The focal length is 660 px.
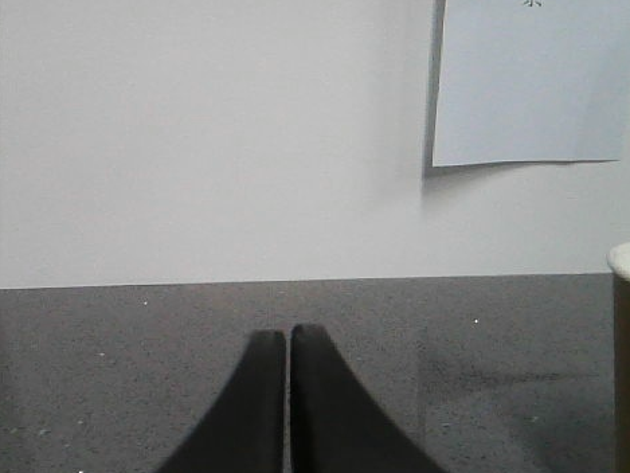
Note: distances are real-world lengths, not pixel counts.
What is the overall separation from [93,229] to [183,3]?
23.4 cm

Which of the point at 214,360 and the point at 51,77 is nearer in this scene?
the point at 214,360

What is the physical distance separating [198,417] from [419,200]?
35.9 cm

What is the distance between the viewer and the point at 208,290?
63.2 cm

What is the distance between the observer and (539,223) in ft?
2.27

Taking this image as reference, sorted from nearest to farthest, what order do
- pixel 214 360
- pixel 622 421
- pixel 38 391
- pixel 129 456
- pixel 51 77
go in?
pixel 622 421 < pixel 129 456 < pixel 38 391 < pixel 214 360 < pixel 51 77

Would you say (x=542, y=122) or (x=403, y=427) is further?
(x=542, y=122)

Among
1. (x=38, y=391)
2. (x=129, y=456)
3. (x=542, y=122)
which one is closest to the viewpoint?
(x=129, y=456)

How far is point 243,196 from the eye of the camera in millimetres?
658

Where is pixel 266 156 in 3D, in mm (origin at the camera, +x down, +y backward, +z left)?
(-79, -651, 48)

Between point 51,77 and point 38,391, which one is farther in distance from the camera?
point 51,77

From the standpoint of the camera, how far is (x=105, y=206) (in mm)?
644

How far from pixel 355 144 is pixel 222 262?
0.18 metres

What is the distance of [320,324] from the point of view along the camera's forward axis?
1.809 feet

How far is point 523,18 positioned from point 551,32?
0.03 meters

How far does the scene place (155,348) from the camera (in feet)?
1.63

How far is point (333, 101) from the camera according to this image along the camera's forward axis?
64.4 cm

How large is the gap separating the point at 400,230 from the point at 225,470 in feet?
2.02

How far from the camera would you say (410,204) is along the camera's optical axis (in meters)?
0.68

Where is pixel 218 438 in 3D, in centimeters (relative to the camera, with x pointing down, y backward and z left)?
(2.4, -8.2, 1.2)

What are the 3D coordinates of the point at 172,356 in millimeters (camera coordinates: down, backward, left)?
(87, -482, 103)

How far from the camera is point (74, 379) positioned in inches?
17.61

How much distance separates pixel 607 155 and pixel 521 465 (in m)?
0.42
